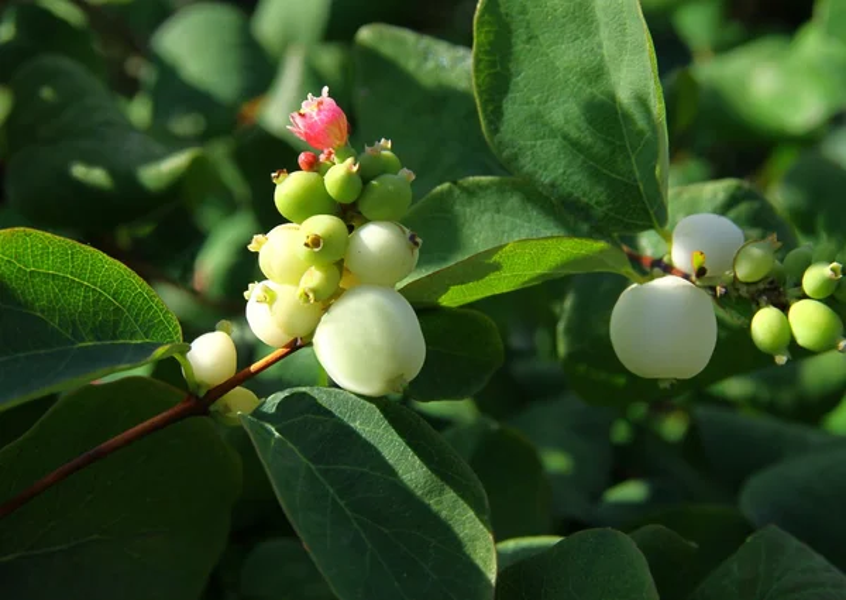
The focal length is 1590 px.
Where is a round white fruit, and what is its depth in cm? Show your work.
Position in the image: (371, 340)
Edges: (341, 297), (401, 388)
Apparent size = √((401 − 341)² + (388 − 297)²) = 109 px
True size ≈ 1.1 cm
Depth = focal length × true size / apparent size = 1590 × 1.1 / 109 = 16.0 cm
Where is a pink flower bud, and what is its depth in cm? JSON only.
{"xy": [320, 123], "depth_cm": 17.0}
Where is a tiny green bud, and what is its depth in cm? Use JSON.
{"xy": [303, 196], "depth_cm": 16.8}
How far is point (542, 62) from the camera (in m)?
0.19
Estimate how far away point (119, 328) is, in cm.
17.1
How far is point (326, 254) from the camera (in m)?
0.16
